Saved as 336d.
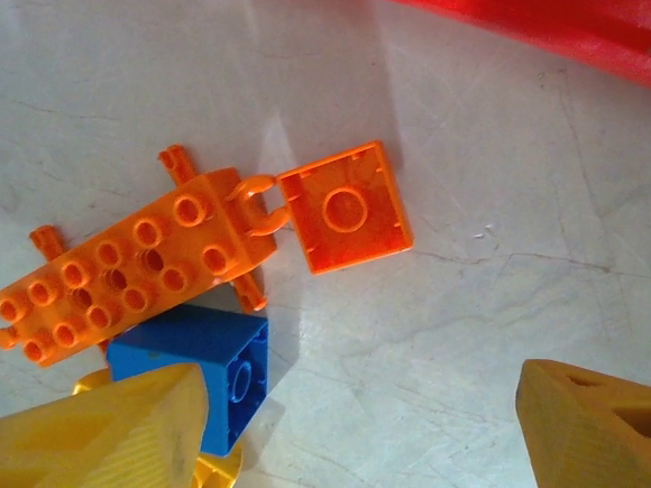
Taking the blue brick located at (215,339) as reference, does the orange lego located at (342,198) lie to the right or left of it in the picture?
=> right
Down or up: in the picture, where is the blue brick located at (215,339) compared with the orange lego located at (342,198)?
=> down
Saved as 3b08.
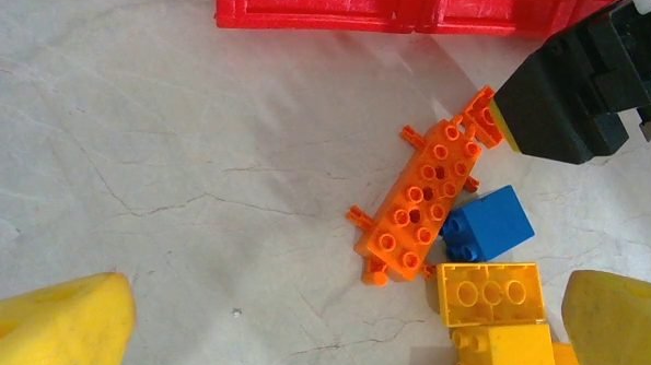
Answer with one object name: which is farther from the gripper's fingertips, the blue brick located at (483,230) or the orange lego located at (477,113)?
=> orange lego
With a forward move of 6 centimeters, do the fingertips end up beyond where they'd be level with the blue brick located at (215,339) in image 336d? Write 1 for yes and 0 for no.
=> 1
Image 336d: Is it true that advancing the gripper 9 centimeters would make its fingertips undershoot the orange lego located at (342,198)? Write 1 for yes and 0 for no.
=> 0
